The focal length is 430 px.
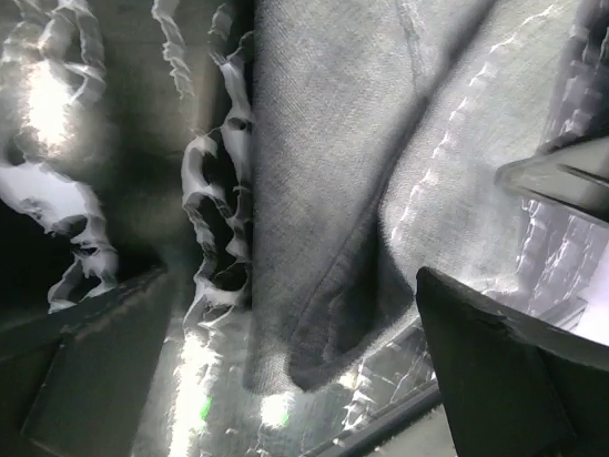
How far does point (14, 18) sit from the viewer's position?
9.7cm

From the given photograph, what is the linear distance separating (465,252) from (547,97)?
0.11 m

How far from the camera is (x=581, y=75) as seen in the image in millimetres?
346

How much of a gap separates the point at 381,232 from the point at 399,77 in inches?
2.64

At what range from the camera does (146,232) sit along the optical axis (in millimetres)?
140

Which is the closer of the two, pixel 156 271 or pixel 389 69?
pixel 156 271

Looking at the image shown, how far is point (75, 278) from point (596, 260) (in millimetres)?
748

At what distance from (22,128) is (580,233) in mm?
601

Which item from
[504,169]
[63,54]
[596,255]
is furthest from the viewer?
[596,255]

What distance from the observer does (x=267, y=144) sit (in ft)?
0.48

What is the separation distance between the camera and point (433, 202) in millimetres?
218

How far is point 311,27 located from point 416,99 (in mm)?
69

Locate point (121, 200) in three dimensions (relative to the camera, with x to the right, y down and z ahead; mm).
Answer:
(-56, -9, 131)

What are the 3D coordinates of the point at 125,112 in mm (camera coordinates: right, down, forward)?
(-51, -33, 121)

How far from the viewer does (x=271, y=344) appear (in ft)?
0.60

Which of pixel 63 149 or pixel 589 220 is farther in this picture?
pixel 589 220

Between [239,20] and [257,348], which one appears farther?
[257,348]

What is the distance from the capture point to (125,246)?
0.451ft

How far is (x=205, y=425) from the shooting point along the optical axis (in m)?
0.20

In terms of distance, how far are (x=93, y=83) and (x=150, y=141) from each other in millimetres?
23

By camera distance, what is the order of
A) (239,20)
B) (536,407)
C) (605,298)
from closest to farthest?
(536,407) → (239,20) → (605,298)

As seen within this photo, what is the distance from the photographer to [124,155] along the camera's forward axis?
126 mm

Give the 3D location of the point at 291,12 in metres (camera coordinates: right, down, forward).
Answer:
(-0.004, -0.067, 0.132)
